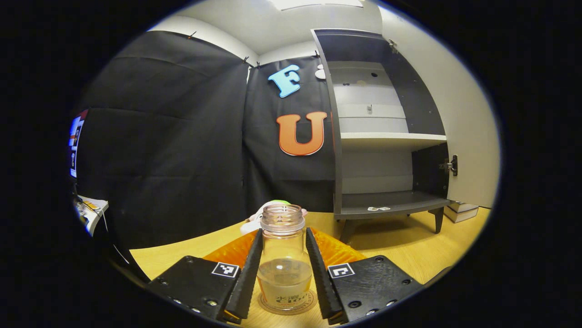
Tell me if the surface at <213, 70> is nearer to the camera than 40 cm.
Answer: no
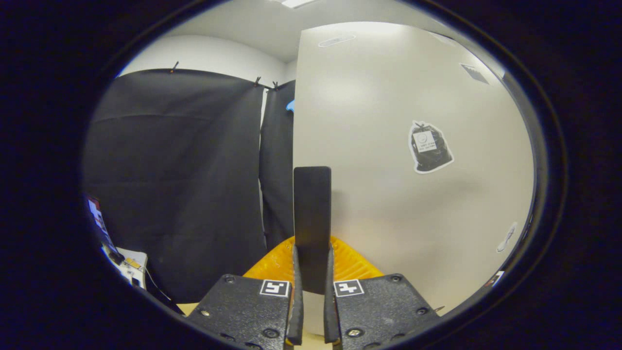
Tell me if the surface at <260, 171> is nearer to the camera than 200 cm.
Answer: yes
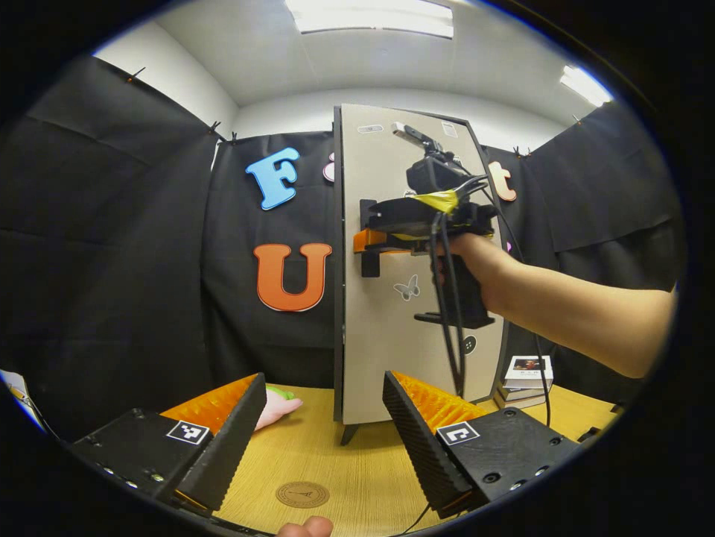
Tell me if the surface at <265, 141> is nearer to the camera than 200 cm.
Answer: yes
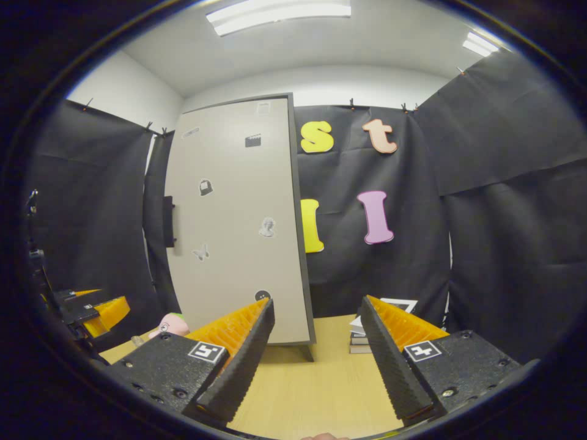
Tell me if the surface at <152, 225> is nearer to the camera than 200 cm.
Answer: yes
